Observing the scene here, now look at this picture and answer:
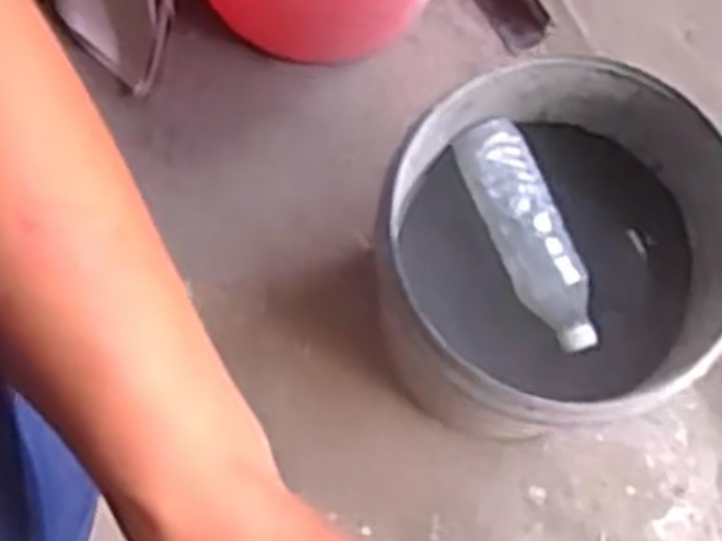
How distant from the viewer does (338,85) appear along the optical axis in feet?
4.69

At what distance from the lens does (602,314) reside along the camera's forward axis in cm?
119.7

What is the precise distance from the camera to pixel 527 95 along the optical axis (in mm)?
1091

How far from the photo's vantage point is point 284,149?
4.707 ft

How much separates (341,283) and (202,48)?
326mm

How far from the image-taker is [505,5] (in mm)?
1411

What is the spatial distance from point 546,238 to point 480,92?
154mm

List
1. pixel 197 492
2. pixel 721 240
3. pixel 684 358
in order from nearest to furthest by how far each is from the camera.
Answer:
pixel 197 492
pixel 684 358
pixel 721 240

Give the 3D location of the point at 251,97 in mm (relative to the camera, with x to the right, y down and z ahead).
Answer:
(-130, -207, 1431)

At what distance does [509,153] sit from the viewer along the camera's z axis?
3.659 ft

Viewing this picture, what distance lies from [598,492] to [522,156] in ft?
1.37

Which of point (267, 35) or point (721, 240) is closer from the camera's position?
point (721, 240)

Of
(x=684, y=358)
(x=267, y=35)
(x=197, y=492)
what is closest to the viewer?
(x=197, y=492)

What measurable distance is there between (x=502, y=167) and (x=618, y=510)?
43.5 centimetres

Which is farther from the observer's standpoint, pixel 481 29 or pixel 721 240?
pixel 481 29

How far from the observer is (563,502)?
52.41 inches

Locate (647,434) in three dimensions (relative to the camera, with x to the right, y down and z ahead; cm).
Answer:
(31.3, 17.8, 133.9)

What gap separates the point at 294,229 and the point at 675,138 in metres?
0.51

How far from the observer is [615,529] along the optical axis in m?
1.32

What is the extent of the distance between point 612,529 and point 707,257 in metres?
0.36

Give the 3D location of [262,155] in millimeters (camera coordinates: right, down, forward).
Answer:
(-117, -137, 1432)

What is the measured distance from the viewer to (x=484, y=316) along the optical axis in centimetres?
120.7

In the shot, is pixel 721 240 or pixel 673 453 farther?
pixel 673 453
